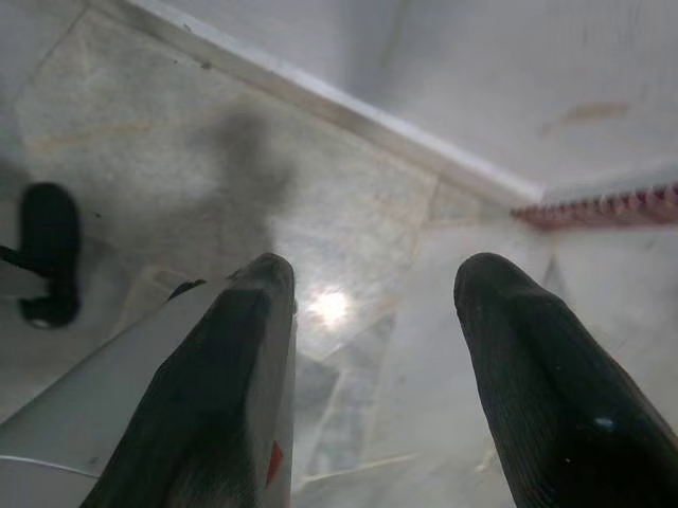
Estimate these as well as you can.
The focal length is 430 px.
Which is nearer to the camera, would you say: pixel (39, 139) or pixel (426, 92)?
Pixel (426, 92)

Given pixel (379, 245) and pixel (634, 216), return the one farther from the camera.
Pixel (379, 245)

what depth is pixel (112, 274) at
57.4 cm

